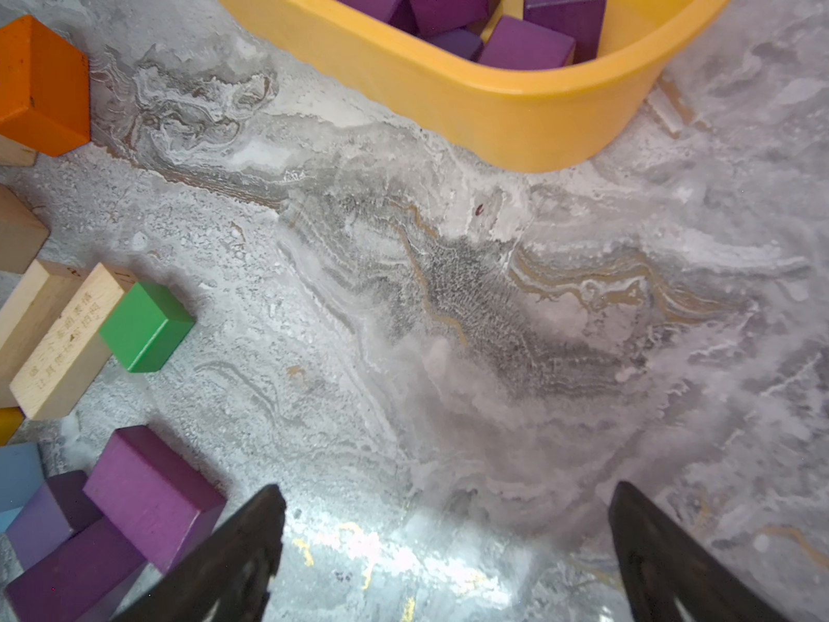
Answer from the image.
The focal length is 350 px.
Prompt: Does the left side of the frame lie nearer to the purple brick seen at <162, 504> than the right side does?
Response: Yes.

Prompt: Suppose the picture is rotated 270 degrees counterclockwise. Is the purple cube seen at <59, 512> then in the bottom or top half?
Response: Top.

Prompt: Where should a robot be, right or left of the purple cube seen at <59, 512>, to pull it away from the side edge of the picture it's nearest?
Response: Right.

